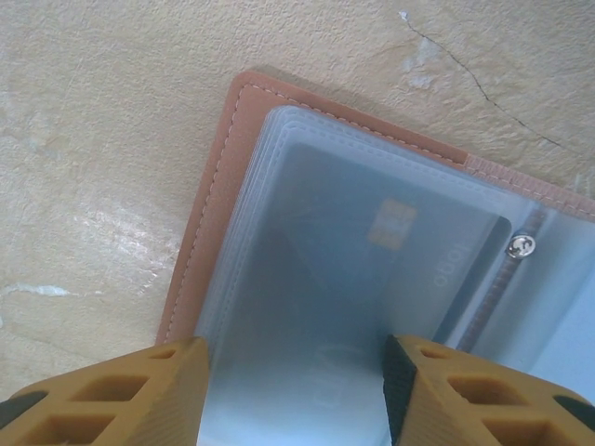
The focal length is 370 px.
[request] To slide the metal stud away from the credit card at (372, 251), which way should I push it, right or left, from the camera's view?
(a) left
(b) right
[reply] (b)
[request] If the image were flipped left-to-right, on which side of the metal stud would the gold chip at (395, 223) be, left or right?
(a) left
(b) right
[reply] (b)
[request] If the gold chip at (395, 223) were pushed directly away from the centre of the photo, which way would it move in the image, left or right?
(a) right
(b) left
[reply] (a)
